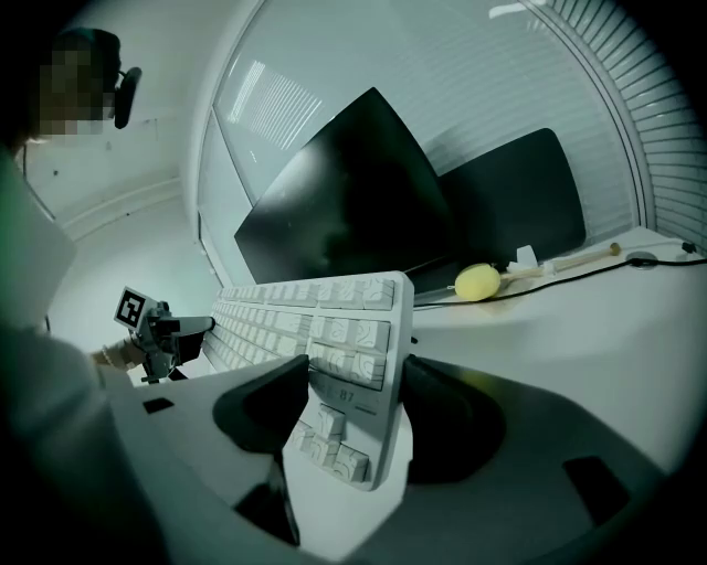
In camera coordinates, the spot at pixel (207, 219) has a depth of 1.502 m.
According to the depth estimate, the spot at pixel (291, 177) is 0.355 m from the camera.
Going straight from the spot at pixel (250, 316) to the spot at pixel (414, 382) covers 0.142 m.
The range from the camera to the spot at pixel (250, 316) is 0.137 m.
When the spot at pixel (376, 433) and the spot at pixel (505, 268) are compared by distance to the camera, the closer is the spot at pixel (376, 433).
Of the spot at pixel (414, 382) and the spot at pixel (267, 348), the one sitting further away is the spot at pixel (267, 348).
